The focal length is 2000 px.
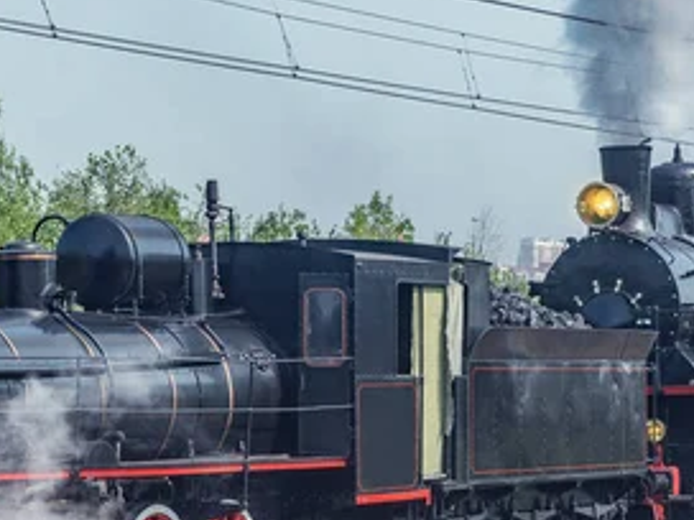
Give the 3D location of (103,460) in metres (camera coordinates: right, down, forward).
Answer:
(-1.66, 1.36, 13.56)

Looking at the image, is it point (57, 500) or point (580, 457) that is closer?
point (57, 500)

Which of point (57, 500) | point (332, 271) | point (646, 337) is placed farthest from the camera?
point (646, 337)

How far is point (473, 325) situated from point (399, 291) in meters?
1.29

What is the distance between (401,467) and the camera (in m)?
16.1

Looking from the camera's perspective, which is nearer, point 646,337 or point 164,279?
point 164,279

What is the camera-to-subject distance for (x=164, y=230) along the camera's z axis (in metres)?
15.3

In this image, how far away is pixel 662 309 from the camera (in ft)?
67.4

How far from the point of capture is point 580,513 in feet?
61.3

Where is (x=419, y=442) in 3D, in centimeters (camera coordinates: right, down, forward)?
(59, 148, 1626)

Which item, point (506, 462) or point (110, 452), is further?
point (506, 462)

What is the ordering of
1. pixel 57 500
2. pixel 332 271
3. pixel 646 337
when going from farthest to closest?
1. pixel 646 337
2. pixel 332 271
3. pixel 57 500

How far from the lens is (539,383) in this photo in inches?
701

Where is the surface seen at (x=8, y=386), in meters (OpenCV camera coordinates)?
(-2.25, 0.84, 13.24)

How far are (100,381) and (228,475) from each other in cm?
151

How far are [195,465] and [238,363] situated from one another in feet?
3.88

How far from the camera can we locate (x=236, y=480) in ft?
49.1

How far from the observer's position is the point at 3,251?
48.9 ft

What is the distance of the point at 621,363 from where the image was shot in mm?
19054

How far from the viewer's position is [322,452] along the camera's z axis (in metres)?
15.6

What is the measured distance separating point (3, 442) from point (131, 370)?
1301 mm

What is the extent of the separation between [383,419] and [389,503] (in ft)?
2.86

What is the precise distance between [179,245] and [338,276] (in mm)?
1257
